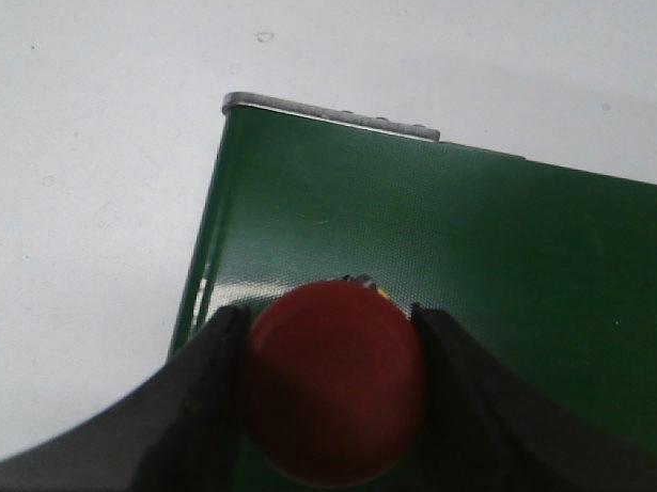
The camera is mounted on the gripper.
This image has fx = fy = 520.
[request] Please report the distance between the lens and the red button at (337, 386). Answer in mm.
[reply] From the lens, the red button at (337, 386) is about 105 millimetres away.
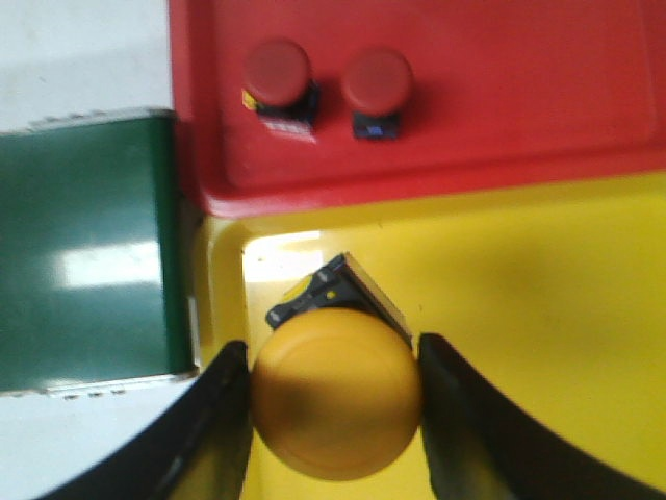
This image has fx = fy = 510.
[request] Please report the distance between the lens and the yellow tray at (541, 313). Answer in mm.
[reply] From the lens, the yellow tray at (541, 313) is about 330 millimetres away.
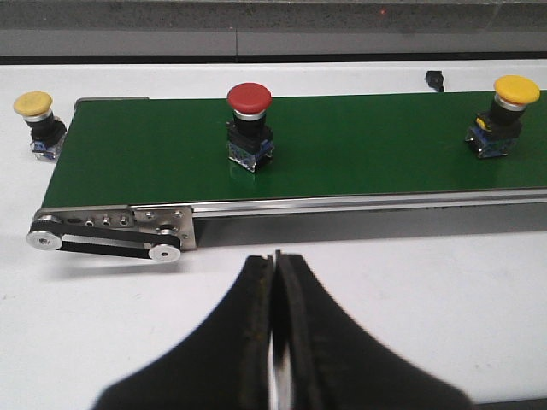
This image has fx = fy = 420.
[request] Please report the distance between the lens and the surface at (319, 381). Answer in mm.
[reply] From the lens, the surface at (319, 381) is about 63 millimetres away.
